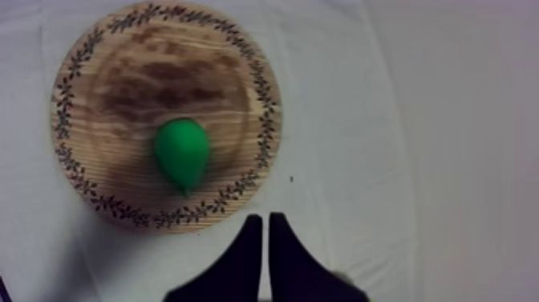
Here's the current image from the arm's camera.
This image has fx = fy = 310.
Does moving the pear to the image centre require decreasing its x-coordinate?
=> No
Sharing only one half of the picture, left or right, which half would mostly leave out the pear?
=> Right
